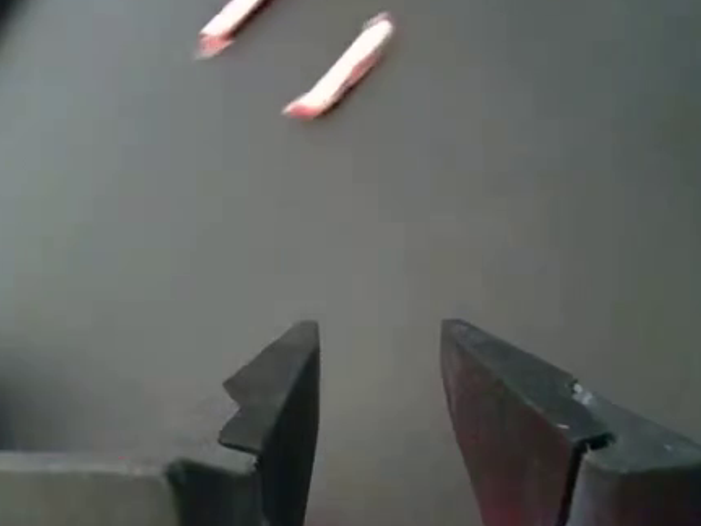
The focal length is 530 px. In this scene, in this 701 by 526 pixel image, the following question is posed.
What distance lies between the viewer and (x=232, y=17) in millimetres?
345

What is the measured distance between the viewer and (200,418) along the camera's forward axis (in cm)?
6.5

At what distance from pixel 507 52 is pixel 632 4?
77mm

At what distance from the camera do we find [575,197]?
0.276 meters

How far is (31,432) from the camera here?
275mm

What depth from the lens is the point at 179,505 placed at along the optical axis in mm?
35

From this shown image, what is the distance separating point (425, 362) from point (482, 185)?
10.0 centimetres

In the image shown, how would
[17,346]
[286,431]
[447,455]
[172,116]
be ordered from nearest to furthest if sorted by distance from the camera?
[286,431], [447,455], [17,346], [172,116]

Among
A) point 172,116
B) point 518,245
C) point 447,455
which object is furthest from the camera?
point 172,116

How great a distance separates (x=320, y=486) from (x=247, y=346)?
78 millimetres

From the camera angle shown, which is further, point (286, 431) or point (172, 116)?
point (172, 116)

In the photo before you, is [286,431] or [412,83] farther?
[412,83]

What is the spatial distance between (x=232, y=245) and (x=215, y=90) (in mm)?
113

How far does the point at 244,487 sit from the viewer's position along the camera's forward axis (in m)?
0.052

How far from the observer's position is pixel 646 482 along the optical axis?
0.048 m

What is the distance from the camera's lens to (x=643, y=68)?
0.970 feet

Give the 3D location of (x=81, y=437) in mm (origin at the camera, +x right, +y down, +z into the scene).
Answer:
(-142, 92, 270)

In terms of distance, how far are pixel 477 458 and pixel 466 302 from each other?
18.2cm

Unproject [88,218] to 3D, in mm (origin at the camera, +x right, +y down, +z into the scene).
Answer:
(-162, -28, 318)

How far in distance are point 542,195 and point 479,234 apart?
40 mm

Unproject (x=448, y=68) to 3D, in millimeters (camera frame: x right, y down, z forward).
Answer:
(58, -116, 315)

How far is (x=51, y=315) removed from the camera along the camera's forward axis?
0.298m

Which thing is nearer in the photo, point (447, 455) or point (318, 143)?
point (447, 455)
